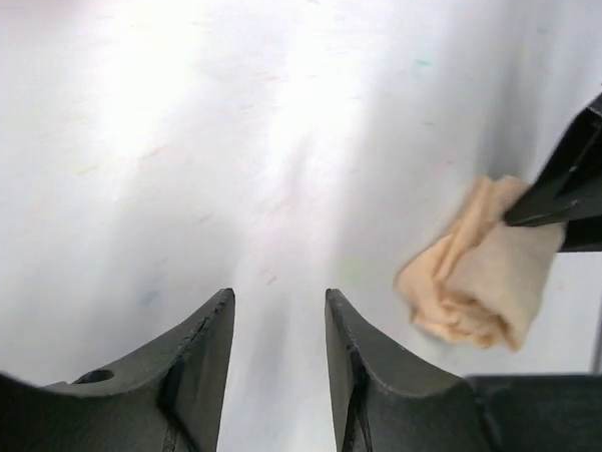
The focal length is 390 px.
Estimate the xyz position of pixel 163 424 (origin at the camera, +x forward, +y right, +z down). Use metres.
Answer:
(0.065, -0.023, 0.034)

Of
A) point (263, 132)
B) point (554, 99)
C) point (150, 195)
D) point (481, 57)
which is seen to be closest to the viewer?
point (150, 195)

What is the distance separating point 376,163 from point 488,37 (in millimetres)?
137

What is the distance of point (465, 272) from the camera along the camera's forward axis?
0.245 meters

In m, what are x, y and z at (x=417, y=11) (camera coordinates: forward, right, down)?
(0.260, 0.078, -0.143)

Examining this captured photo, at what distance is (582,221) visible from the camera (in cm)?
23.3

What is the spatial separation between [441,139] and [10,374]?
27.5 cm

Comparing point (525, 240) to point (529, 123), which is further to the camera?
point (529, 123)

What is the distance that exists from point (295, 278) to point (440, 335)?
0.109 meters

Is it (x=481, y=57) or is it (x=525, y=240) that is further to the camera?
(x=481, y=57)

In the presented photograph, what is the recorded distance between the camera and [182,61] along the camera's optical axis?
206 millimetres

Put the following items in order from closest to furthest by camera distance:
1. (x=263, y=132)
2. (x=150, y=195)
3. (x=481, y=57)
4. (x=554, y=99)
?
1. (x=150, y=195)
2. (x=263, y=132)
3. (x=481, y=57)
4. (x=554, y=99)

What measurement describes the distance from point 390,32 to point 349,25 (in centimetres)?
3.0

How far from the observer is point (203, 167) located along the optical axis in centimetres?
20.8

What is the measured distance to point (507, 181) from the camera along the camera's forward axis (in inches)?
10.68

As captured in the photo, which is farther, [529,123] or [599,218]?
[529,123]

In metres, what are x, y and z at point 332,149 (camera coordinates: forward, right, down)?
(0.236, 0.019, -0.046)

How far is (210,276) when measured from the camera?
0.209 m

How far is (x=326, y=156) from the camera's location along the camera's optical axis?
234mm

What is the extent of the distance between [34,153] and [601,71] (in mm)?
416

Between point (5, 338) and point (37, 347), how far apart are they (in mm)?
14

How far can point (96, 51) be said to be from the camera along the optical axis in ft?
0.628

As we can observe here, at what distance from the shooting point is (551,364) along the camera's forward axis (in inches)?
11.81
